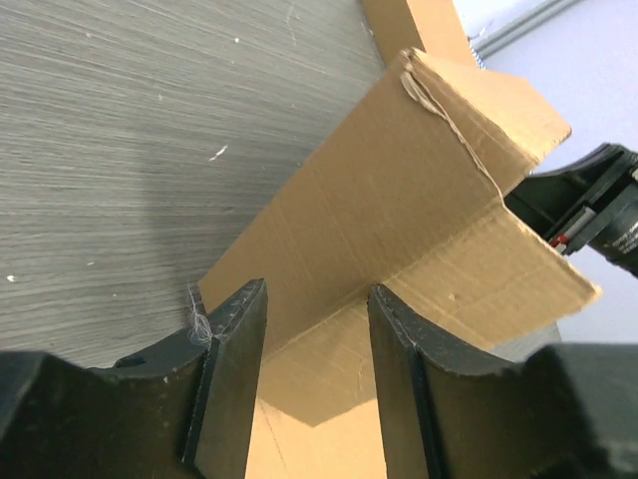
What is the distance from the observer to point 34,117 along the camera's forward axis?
0.721 ft

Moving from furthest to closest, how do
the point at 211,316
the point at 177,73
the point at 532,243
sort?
the point at 177,73
the point at 532,243
the point at 211,316

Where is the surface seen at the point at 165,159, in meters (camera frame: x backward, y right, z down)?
(-0.270, -0.107, -0.057)

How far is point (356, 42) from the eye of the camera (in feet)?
1.652

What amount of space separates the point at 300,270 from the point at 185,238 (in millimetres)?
119

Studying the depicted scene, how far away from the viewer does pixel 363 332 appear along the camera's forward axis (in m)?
0.173

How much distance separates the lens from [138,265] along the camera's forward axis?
237 mm

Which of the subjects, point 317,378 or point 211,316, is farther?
point 317,378

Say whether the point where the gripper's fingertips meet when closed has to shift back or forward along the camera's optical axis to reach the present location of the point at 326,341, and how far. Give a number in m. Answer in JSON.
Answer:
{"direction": "forward", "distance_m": 0.032}

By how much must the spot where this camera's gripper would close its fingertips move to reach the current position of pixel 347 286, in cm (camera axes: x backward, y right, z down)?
(-1.2, 1.4, 0.2)

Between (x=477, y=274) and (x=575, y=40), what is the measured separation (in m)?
0.855

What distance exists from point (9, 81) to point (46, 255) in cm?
10.2

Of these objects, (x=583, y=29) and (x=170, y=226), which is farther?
(x=583, y=29)

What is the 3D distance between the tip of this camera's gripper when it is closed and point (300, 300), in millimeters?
32

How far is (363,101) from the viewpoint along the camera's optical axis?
0.490ft

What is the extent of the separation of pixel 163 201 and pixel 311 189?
13.5cm

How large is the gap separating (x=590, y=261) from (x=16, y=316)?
2.877 ft

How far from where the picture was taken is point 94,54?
255 millimetres

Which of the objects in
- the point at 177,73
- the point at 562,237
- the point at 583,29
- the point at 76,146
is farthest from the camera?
the point at 583,29

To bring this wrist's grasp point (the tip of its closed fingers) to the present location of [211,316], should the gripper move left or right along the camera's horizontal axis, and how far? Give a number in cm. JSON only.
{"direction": "left", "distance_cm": 2.7}

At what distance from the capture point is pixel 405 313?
10.7 cm

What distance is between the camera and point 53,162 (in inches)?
8.68

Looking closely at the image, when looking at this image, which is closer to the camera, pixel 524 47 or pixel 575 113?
pixel 575 113

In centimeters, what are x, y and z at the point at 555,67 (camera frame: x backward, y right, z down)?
(-77.8, 47.6, -35.1)

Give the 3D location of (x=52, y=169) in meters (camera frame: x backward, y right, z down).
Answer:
(-0.219, -0.152, -0.041)

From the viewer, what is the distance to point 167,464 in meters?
0.063

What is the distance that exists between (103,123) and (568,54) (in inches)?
34.08
